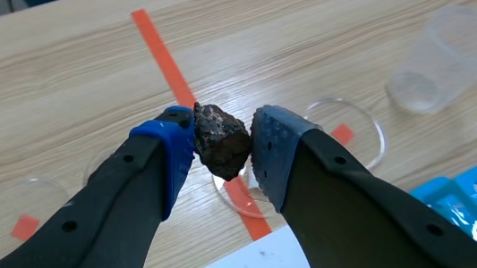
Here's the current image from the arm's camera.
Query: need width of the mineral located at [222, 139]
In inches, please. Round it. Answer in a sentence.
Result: The true width of the mineral located at [222, 139] is 1 in.
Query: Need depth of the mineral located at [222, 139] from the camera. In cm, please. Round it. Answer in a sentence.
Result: From the viewpoint of this photo, the mineral located at [222, 139] is 14 cm away.
